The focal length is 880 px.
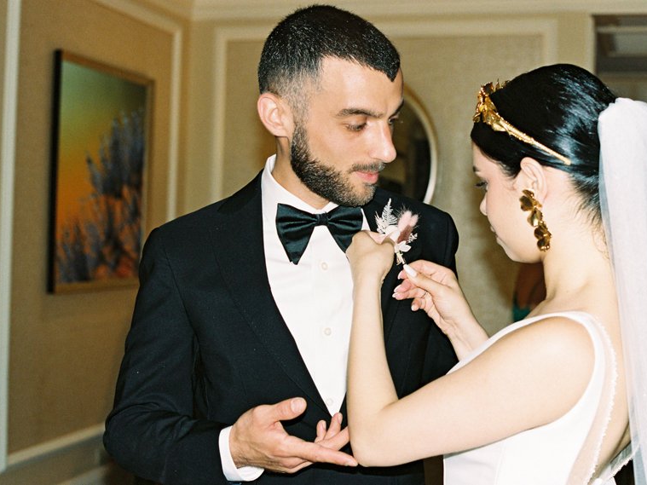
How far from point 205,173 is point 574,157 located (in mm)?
4568

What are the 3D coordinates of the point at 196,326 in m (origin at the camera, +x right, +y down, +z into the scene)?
(-0.31, 0.20, 2.14)

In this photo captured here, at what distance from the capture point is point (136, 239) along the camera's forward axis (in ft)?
17.2

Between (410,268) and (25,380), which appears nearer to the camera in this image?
(410,268)

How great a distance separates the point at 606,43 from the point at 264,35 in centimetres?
334

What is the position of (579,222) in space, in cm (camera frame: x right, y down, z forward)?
(53, -4, 180)

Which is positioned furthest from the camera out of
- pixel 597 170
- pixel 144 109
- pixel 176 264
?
pixel 144 109

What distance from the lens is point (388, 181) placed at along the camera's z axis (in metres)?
5.79

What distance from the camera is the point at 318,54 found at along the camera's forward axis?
226 centimetres

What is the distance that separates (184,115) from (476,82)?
2.00 metres

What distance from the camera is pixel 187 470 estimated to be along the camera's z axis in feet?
6.53

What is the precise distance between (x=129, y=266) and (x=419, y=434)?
373 cm

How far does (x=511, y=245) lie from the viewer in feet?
6.20

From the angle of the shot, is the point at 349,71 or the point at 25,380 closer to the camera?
the point at 349,71

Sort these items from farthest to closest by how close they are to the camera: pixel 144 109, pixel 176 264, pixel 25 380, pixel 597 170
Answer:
pixel 144 109 > pixel 25 380 > pixel 176 264 > pixel 597 170

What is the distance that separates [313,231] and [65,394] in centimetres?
274

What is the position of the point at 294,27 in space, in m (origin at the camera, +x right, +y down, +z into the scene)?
(-0.08, -0.57, 2.32)

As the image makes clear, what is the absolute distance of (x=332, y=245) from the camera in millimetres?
2348

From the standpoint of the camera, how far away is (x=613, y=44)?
25.7ft

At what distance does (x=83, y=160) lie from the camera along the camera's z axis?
15.3 ft

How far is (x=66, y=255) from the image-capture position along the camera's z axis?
450cm

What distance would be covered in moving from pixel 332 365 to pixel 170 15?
4108 millimetres

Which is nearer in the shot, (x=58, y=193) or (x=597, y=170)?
(x=597, y=170)
